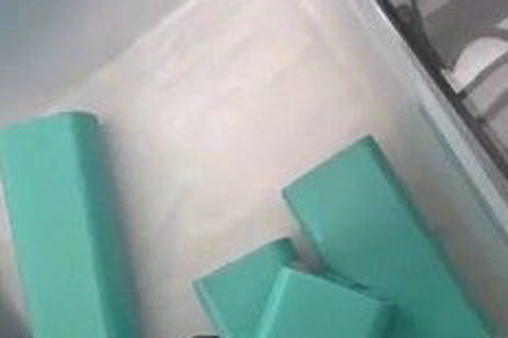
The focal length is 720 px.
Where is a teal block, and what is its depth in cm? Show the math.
Location: (56, 178)
Edges: (19, 276), (123, 256)
Apparent span = sqrt((123 - 19)^2 + (276 - 256)^2) = 106 px
True span: about 2.7 cm
Depth = focal length * true span / apparent span = 720 * 2.7 / 106 = 18.3 cm
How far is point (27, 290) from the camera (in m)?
0.184
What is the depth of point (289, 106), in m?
0.176
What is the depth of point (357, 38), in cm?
17.0
